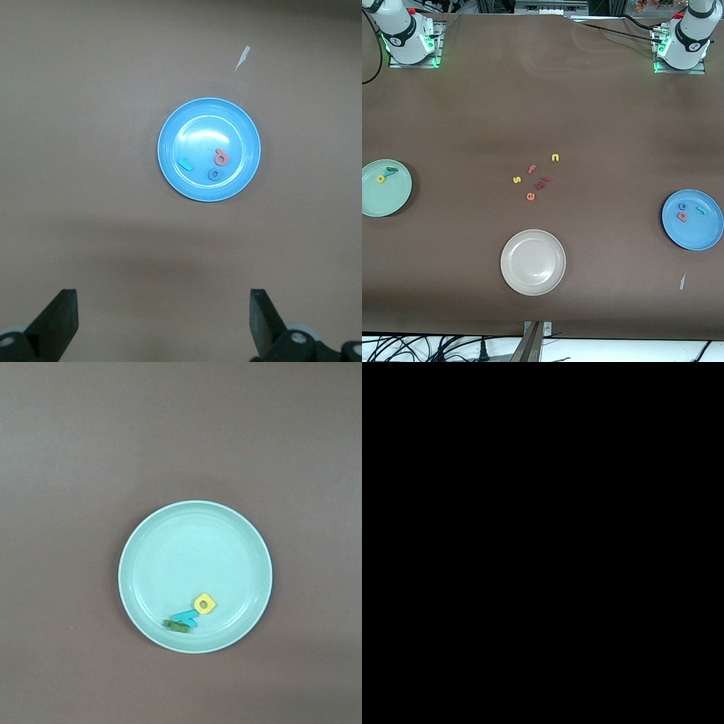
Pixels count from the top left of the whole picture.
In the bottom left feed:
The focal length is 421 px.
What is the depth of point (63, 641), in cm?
57.9
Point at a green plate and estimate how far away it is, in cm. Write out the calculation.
Location: (195, 551)
Opposite edges: (117, 577), (272, 577)
Size in the image = 272 - 117 = 155 px
True size ~ 20.0 cm
Depth = focal length * true size / size in the image = 421 * 20.0 / 155 = 54.3 cm
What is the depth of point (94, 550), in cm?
55.7
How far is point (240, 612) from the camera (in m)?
0.564
